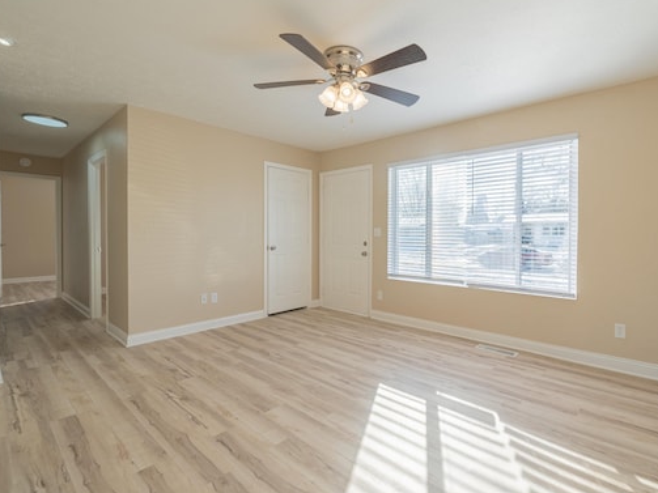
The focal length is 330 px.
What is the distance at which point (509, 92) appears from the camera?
2872 millimetres

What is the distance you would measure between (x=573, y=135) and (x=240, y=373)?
3801 mm

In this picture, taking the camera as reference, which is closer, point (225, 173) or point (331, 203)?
point (225, 173)

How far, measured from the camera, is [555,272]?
306 centimetres

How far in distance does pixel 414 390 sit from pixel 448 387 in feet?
0.93

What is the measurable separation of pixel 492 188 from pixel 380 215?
62.4 inches

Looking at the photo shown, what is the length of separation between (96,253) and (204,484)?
4308mm

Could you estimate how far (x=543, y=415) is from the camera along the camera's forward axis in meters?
2.10

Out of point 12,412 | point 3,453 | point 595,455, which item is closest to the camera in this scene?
point 595,455

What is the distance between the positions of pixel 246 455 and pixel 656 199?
361cm

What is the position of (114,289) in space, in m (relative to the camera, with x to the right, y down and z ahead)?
(-2.43, 0.49, 4.08)

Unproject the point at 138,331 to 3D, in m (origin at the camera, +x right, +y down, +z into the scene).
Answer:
(-2.01, 0.91, 3.79)

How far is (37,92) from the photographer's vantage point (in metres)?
3.46

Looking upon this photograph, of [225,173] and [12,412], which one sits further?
[225,173]

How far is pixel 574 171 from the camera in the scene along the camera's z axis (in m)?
2.91

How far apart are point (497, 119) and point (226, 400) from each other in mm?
3729

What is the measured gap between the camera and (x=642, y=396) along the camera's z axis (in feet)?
7.32

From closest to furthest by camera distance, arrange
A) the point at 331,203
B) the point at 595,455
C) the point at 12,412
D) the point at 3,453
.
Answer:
1. the point at 595,455
2. the point at 3,453
3. the point at 12,412
4. the point at 331,203

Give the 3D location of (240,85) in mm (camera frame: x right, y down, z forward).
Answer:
(-783, -1472, 3063)

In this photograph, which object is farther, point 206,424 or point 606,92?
point 606,92

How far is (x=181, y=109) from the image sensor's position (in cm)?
377

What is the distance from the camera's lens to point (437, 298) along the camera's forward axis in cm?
400

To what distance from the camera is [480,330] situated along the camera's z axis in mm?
3581
